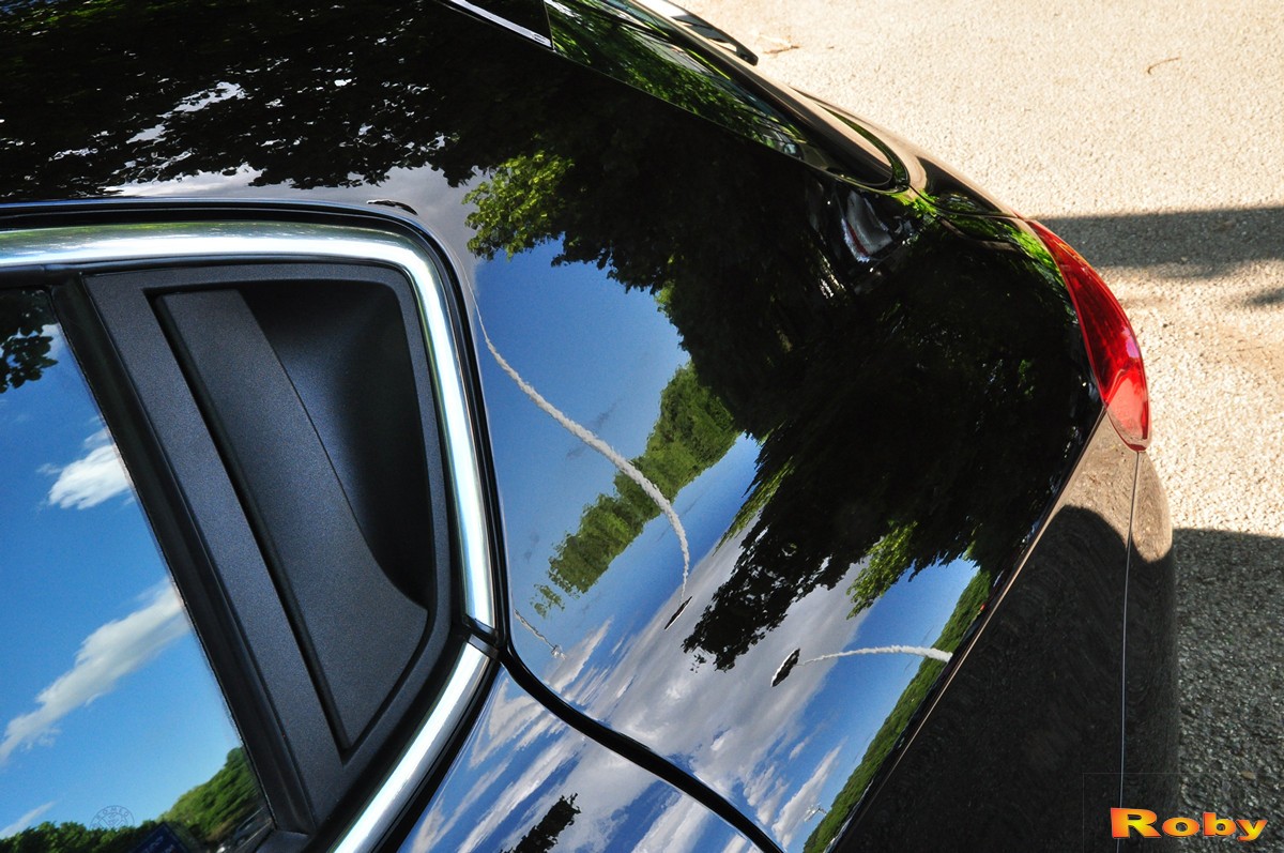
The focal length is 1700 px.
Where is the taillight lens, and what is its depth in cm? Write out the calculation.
Position in the image: (1104, 344)
Edges: (1035, 223), (1145, 446)
Apparent size = √((1145 − 1035)² + (446 − 223)²) = 249 px
Real size ≈ 27.0 cm
Distance from the camera = focal length × real size ÷ apparent size = 1700 × 27.0 ÷ 249 = 184.3 cm
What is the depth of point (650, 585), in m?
1.437
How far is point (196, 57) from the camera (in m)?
1.505
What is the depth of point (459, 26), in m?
1.626
